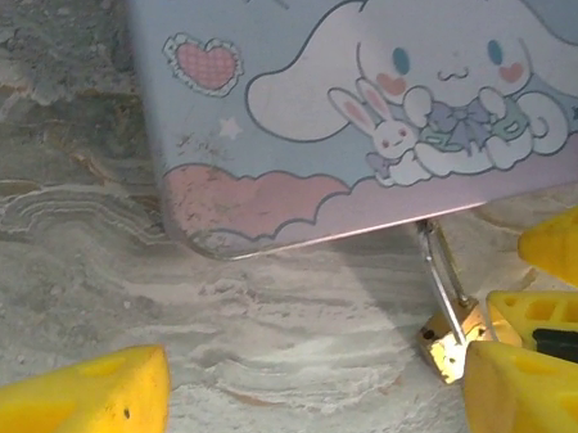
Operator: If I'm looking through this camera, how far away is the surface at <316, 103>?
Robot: 13.4 cm
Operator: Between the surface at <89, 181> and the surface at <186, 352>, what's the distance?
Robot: 7.3 cm
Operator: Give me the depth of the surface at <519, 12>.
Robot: 15.6 cm
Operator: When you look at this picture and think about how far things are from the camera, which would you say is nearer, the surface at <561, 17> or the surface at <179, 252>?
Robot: the surface at <561, 17>
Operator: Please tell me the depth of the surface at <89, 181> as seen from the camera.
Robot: 18.6 cm
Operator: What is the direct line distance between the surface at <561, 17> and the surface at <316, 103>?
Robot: 9.6 cm
